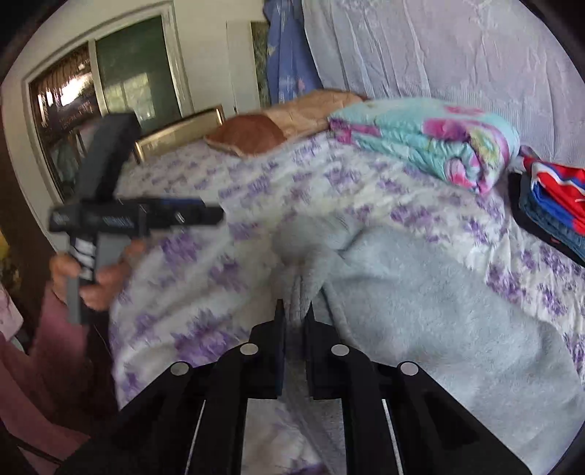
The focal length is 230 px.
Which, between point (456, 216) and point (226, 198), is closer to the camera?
point (456, 216)

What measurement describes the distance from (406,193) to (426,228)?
9.3cm

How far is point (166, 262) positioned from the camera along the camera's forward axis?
0.879 feet

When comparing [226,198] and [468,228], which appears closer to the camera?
[468,228]

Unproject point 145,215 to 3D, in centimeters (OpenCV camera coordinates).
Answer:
(-10.2, -2.4, 12.9)

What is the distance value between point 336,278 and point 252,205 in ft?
0.73

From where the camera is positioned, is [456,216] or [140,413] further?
[456,216]

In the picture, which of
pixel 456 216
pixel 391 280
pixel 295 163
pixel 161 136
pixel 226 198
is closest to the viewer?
pixel 391 280

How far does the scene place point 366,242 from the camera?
0.18 meters

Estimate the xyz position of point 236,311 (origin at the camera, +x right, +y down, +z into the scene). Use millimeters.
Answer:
(-53, 57, 199)

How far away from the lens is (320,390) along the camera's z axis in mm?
67

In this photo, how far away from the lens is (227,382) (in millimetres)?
61

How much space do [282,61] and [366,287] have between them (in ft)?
4.97

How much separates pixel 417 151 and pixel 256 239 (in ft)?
1.26

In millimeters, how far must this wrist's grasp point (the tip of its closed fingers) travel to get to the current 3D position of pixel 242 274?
119

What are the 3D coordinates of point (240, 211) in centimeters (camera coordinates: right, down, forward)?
(-8.1, -5.8, 33.3)

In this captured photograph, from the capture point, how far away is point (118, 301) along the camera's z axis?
0.738 ft

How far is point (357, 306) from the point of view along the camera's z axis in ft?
0.49

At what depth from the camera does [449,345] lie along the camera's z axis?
4.99 inches

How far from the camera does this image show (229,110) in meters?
1.37

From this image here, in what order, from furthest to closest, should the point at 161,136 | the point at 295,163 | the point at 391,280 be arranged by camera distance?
the point at 161,136
the point at 295,163
the point at 391,280

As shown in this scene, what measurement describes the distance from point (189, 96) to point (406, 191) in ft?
5.37

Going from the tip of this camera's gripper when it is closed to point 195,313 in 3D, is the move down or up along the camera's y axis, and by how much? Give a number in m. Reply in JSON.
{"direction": "down", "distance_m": 0.026}

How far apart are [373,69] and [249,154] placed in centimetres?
66.9

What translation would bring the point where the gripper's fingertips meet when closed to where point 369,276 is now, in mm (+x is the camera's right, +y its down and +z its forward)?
(57, -16, 35)

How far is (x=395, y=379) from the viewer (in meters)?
0.06

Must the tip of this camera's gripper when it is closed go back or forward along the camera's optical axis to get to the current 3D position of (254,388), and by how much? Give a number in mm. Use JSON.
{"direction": "back", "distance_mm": 63}
